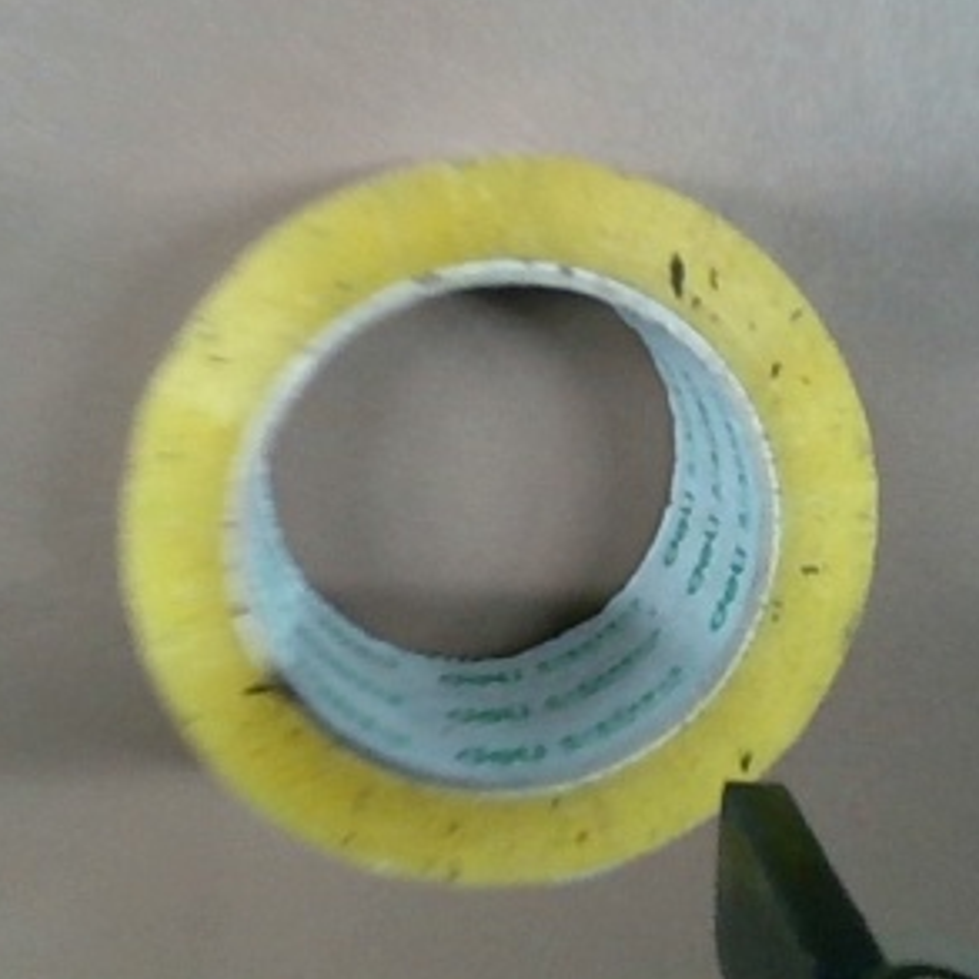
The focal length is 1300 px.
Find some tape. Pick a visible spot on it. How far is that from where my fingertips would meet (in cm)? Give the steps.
Where the fingertips would meet: at (340, 851), depth ≈ 16.4 cm
Tape: at (549, 763), depth ≈ 19.9 cm
Forward = object depth − fingertip depth = 19.9 − 16.4 = 3.5 cm
Right of the fingertips ≈ 3.0 cm
Down from the fingertips ≈ -0.1 cm
Total distance = √(forward² + right² + down²) = √(3.5² + 3.0² + (-0.1)²) = 4.6 cm
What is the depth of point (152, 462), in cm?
18.3
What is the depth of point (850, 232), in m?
0.229
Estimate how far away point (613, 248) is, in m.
0.180
